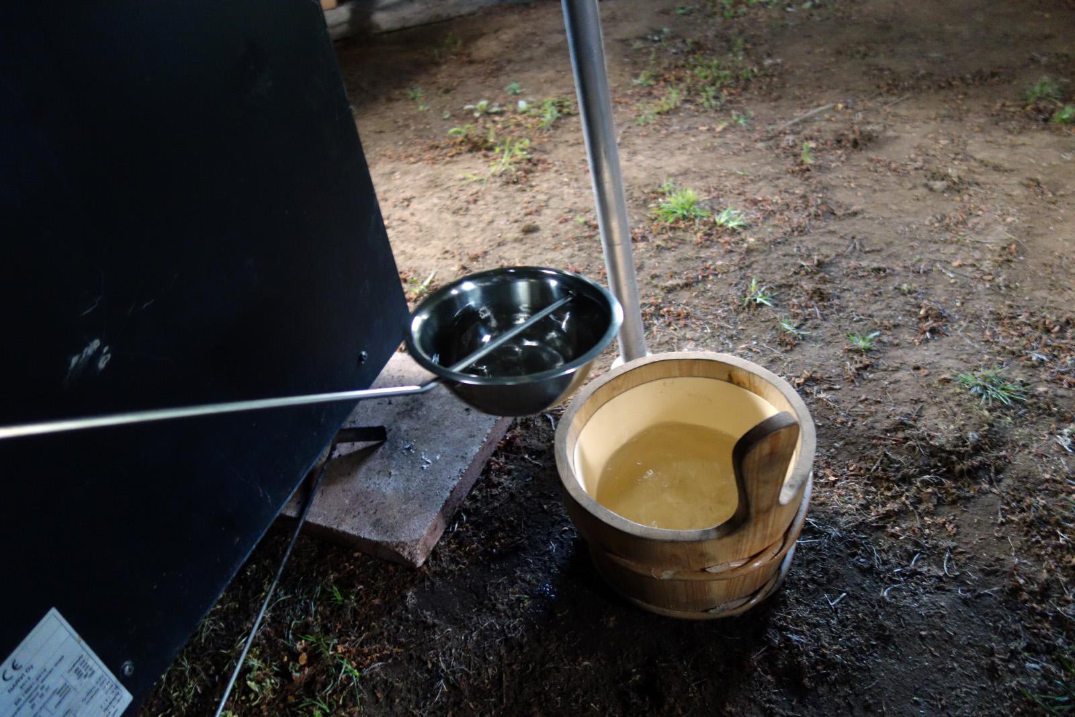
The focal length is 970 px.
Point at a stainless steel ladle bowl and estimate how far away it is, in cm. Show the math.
Position in the image: (523, 355)
Endpoints: (406, 346), (621, 322)
Apparent size = √((621 - 406)² + (346 - 322)²) = 216 px
Real size ≈ 19.5 cm
Depth = focal length · real size / apparent size = 970 · 19.5 / 216 = 87.6 cm
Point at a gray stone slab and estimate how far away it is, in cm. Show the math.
Position in the image: (402, 470)
Endpoints: (342, 543), (460, 401)
Apparent size = √((460 - 342)² + (543 - 401)²) = 185 px
Real size ≈ 21.7 cm
Depth = focal length · real size / apparent size = 970 · 21.7 / 185 = 113.8 cm
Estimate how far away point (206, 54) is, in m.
0.868
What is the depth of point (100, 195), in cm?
78.8
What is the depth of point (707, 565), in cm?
87.5
